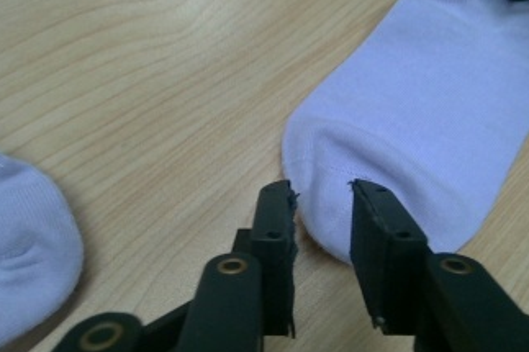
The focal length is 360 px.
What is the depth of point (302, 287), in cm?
11.8
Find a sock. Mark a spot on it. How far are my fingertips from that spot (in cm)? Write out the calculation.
Where the fingertips would meet: pixel (315, 213), depth ≈ 11.4 cm
Sock: pixel (413, 121), depth ≈ 13.5 cm
Ahead = object depth - fingertip depth = 13.5 - 11.4 = 2.1 cm
Right of the fingertips ≈ 3.9 cm
Down from the fingertips ≈ -3.3 cm
Distance = √(ahead² + right² + down²) = √(2.1² + 3.9² + (-3.3)²) = 5.5 cm
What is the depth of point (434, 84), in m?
0.15
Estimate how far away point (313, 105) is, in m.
0.14
